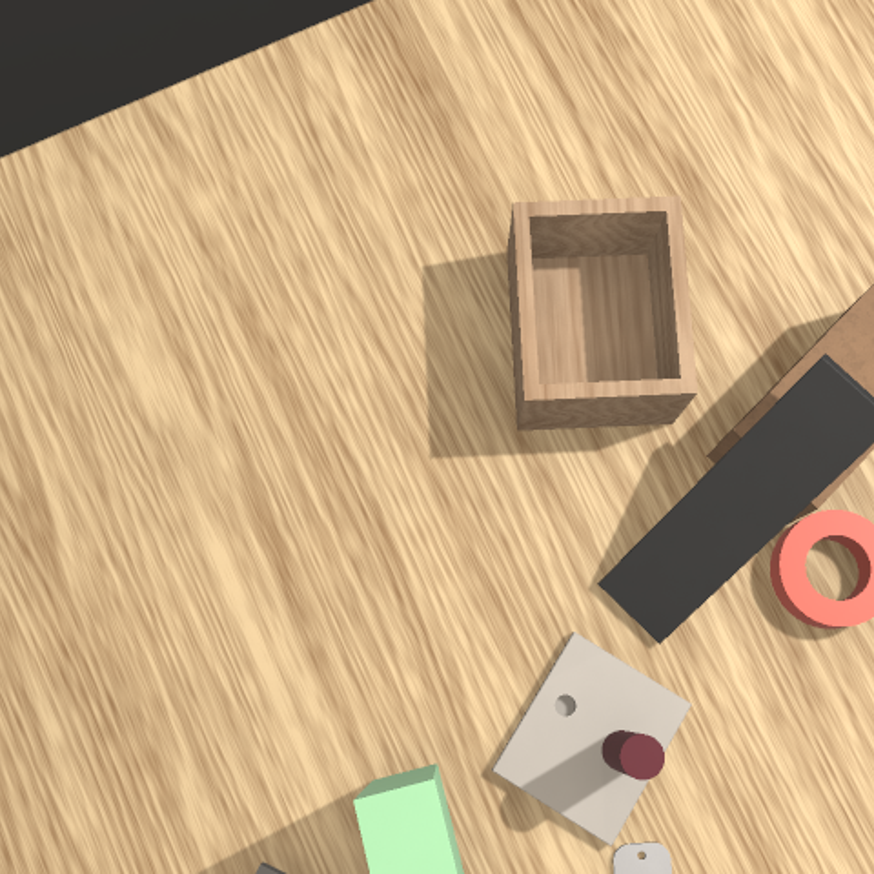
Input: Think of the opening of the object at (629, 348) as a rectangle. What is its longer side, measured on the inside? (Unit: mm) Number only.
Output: 82
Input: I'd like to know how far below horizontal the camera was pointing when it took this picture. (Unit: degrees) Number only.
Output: 78
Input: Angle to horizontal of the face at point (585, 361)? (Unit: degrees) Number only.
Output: 0
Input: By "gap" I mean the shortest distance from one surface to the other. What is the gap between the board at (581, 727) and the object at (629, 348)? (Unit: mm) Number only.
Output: 103
